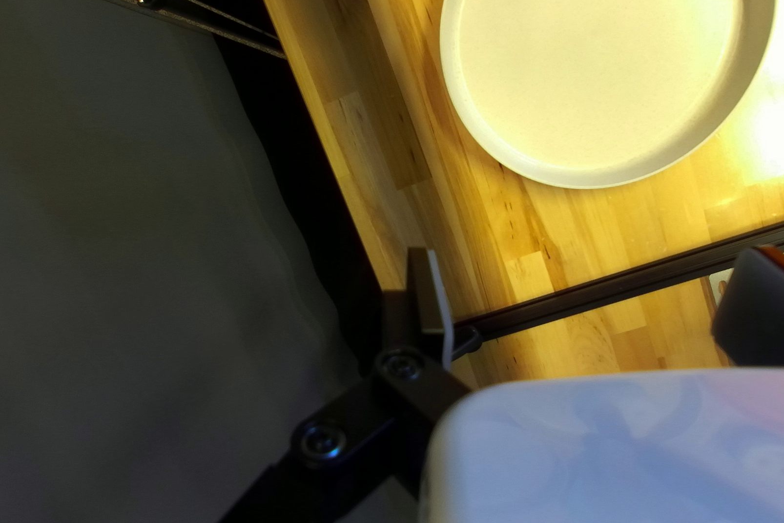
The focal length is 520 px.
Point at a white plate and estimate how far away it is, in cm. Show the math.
Location: (596, 80)
Edge pixels: (448, 92), (744, 92)
Size in the image = 744 - 448 = 296 px
True size ≈ 22.7 cm
Depth = focal length × true size / size in the image = 520 × 22.7 / 296 = 39.9 cm
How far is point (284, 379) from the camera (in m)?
0.537
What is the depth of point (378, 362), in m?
0.105
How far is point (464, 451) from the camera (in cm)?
7.0
